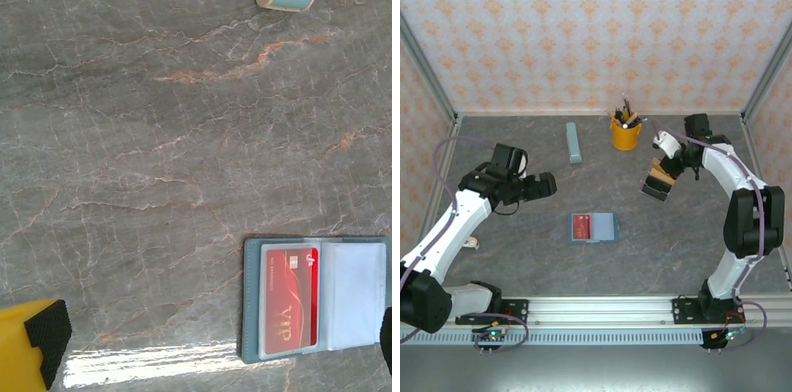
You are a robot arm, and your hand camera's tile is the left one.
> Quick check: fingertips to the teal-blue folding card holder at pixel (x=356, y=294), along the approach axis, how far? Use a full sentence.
To be level with the teal-blue folding card holder at pixel (x=356, y=294), the gripper must still advance 162 millimeters.
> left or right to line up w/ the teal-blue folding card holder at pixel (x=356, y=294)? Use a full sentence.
To reach the teal-blue folding card holder at pixel (x=356, y=294), the hand has to go right.
